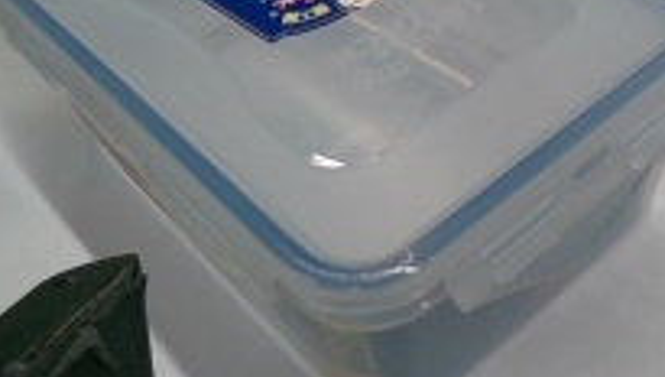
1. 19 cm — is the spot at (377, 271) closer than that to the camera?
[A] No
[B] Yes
B
